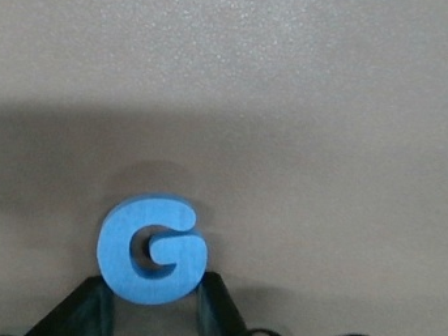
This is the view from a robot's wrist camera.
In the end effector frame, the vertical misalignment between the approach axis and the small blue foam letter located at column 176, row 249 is 2.3 centimeters up.
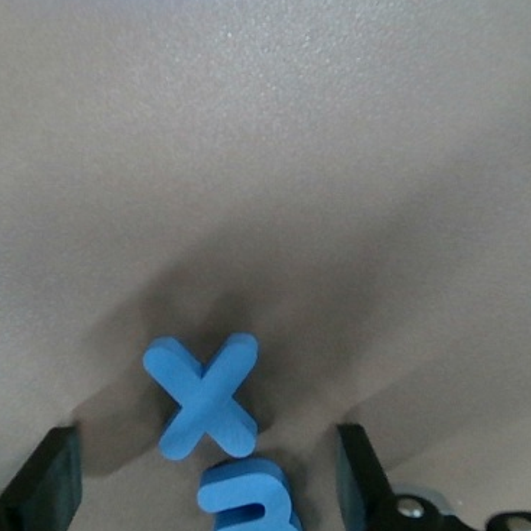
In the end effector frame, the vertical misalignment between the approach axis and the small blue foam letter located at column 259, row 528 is 1.4 centimeters down.
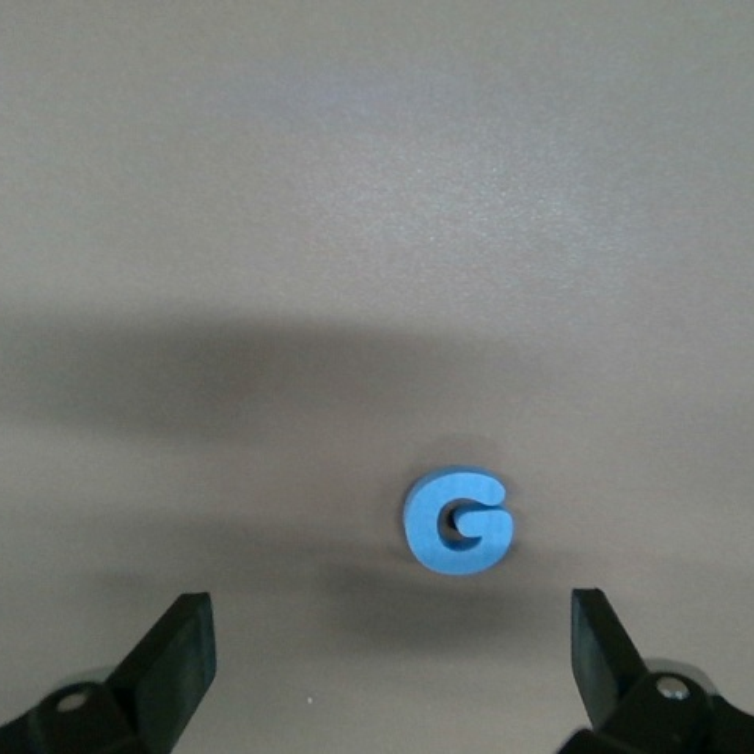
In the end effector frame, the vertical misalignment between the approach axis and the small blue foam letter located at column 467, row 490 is 2.7 centimeters up.
